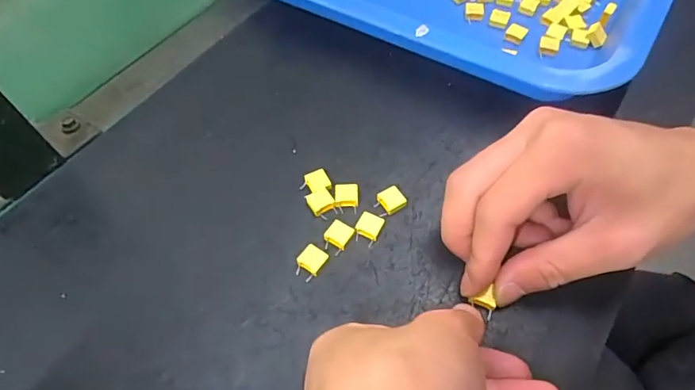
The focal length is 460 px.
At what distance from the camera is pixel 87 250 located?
0.258 m

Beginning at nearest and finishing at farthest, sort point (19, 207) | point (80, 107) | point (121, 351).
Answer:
point (121, 351) < point (19, 207) < point (80, 107)

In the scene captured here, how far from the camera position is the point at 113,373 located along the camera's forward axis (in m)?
0.220

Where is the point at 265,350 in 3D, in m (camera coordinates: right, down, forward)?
(-0.040, 0.076, 0.223)

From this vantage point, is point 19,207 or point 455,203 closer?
point 455,203

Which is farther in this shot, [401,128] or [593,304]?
[401,128]

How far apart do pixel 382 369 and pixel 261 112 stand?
8.31 inches

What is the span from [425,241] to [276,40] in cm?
19.2

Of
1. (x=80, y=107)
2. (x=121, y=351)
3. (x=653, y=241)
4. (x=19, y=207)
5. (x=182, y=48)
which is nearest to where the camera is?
(x=653, y=241)

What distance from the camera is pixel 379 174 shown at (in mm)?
277

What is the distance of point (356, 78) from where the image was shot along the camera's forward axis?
1.048 ft

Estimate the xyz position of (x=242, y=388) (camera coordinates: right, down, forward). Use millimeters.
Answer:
(-49, 91, 214)

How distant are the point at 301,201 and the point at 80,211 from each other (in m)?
0.132

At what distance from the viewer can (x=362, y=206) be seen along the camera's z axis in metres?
0.265

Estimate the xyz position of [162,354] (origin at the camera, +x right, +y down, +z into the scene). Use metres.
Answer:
(-0.092, 0.079, 0.226)

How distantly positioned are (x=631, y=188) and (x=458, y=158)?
104 millimetres

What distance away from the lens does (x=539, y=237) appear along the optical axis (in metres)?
0.236

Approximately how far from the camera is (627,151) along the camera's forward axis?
0.196 meters

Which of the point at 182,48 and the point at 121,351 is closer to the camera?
the point at 121,351

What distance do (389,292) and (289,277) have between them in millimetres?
53

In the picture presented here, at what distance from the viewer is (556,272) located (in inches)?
8.38

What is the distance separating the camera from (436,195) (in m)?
0.269

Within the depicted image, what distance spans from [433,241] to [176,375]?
0.148 m
